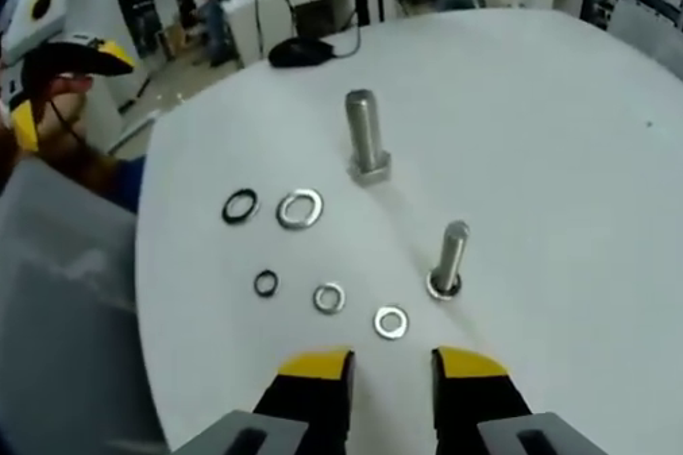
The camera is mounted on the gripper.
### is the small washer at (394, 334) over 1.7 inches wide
No

